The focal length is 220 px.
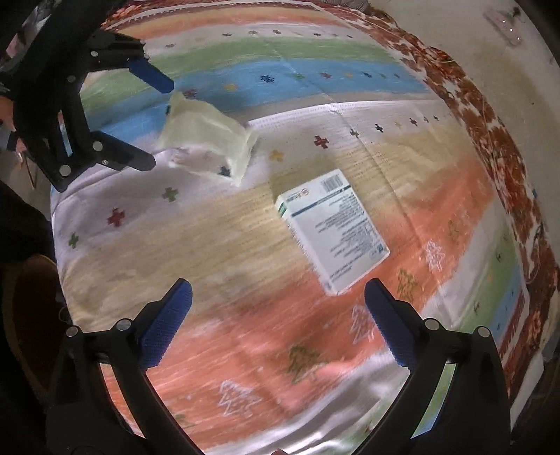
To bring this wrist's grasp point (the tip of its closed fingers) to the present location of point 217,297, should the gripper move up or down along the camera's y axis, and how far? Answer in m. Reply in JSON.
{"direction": "down", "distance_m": 0.025}

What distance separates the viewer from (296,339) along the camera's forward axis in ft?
0.542

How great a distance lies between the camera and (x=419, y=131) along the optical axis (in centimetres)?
30.4

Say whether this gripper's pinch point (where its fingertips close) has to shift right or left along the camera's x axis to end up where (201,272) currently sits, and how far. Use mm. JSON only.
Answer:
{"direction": "left", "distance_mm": 64}

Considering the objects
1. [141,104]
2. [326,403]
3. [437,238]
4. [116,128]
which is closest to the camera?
[326,403]

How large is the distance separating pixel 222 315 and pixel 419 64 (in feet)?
2.835

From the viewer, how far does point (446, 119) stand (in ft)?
1.202

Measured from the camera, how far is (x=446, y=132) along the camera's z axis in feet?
1.118

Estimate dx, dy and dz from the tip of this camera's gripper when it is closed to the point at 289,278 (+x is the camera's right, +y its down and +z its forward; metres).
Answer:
(0.009, 0.013, 0.053)

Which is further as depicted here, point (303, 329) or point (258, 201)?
point (258, 201)

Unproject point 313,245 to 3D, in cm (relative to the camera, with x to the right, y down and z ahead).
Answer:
(2.8, 1.9, 17.2)

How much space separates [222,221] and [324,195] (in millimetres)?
92

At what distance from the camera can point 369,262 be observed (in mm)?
177

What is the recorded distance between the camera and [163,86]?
163mm

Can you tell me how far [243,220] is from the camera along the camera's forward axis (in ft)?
0.621

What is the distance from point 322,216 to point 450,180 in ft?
0.952

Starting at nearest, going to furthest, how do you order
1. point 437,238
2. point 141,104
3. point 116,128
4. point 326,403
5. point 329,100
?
1. point 326,403
2. point 116,128
3. point 141,104
4. point 437,238
5. point 329,100

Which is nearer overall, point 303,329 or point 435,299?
point 303,329

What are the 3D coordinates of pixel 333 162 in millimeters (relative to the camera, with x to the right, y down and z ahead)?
(62, -67, 232)

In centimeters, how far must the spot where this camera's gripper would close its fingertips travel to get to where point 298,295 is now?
5.9

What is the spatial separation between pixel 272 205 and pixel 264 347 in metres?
0.128

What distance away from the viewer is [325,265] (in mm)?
169

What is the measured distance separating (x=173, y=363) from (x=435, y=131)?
54.6cm

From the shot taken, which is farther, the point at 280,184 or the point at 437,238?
the point at 437,238

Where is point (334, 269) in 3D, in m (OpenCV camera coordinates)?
(0.046, 0.039, 0.169)

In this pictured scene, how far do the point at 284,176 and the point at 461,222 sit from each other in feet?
0.983

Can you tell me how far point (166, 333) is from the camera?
7.5cm
